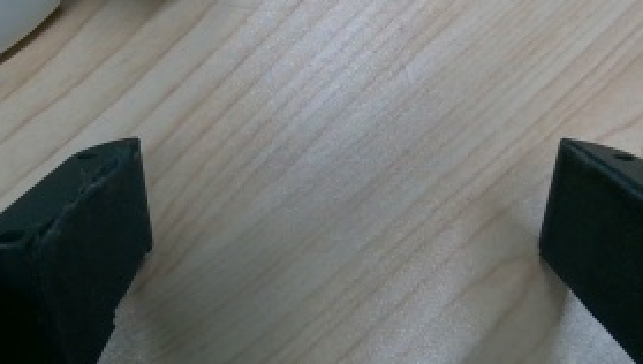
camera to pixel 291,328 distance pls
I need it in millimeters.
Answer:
Depth: 95 mm.
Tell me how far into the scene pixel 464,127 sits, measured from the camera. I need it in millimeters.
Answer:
Maybe 114 mm.
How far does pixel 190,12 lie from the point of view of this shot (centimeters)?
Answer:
12.4 cm or so.
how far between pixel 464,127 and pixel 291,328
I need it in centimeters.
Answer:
It comes to 5.9 cm.
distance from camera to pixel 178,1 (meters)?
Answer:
0.125 m, roughly.
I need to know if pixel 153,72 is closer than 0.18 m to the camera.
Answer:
Yes.
